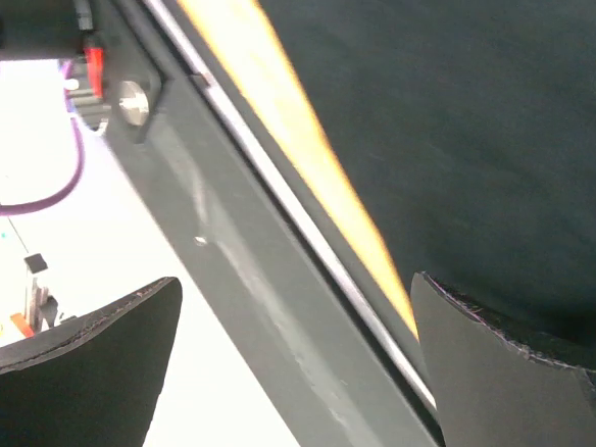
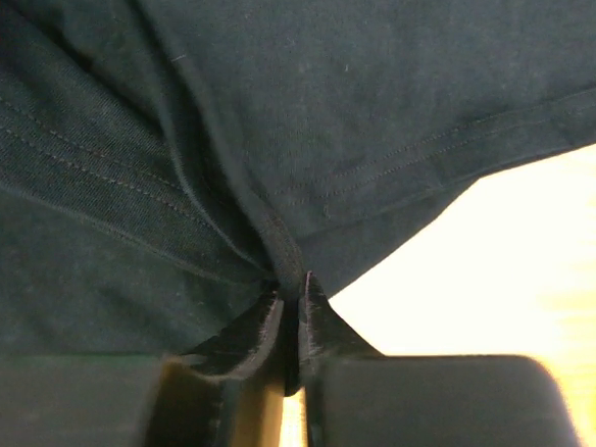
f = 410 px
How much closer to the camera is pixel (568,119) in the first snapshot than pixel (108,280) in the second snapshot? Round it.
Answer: 5 cm
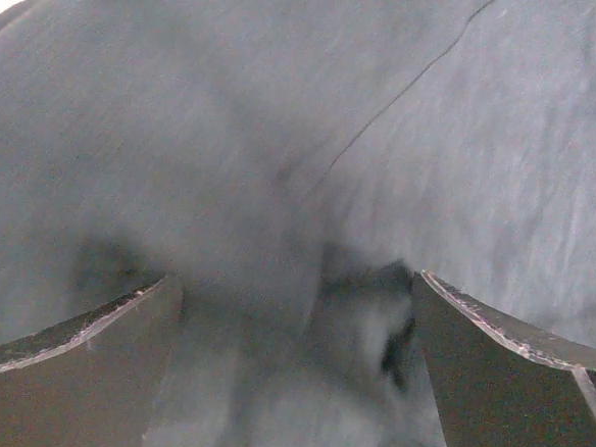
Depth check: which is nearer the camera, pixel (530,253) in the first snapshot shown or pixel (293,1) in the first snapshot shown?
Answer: pixel (530,253) in the first snapshot shown
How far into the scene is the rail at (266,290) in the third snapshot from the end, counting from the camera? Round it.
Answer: about 26 cm
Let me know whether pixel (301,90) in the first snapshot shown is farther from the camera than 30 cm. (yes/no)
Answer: no
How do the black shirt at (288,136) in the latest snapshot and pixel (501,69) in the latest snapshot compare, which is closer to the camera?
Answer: the black shirt at (288,136) in the latest snapshot
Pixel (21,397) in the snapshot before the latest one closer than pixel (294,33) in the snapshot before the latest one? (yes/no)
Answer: yes
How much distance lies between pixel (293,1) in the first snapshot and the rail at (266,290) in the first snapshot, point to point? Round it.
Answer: about 16 cm
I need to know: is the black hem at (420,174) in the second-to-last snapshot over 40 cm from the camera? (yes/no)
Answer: no
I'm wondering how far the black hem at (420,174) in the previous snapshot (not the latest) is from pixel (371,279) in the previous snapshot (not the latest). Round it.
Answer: about 6 cm
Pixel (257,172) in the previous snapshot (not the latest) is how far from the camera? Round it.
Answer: about 16 cm
